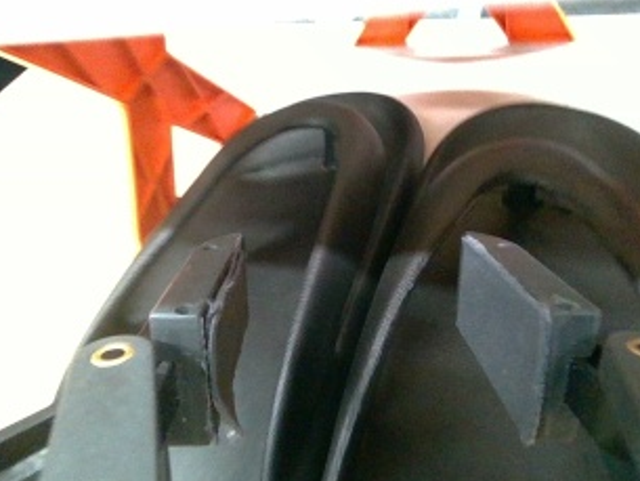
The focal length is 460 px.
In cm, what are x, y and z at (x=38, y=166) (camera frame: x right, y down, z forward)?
(-21.1, -5.5, 33.7)

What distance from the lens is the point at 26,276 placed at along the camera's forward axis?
0.271m

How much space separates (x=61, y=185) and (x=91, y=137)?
0.051m

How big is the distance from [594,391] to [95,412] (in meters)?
0.072

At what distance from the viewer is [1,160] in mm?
354

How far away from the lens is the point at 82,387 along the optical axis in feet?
0.200

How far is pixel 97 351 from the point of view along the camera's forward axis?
69 mm

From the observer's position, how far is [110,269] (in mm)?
261

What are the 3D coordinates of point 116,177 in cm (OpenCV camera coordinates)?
(-13.9, -4.3, 30.9)

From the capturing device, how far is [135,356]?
0.067 metres

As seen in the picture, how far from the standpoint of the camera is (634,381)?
0.062 metres

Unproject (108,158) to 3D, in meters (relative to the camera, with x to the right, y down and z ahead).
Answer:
(-0.152, -0.059, 0.324)

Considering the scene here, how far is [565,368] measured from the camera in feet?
0.248

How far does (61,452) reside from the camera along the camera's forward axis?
5.1 cm
